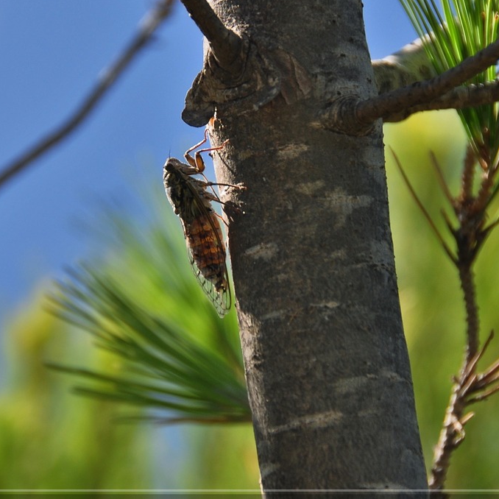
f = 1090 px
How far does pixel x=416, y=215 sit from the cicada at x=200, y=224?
About 22.7 centimeters

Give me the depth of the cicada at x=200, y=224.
About 30.2 centimeters

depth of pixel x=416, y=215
About 50.4 centimeters

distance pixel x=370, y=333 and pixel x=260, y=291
About 2.6 centimeters

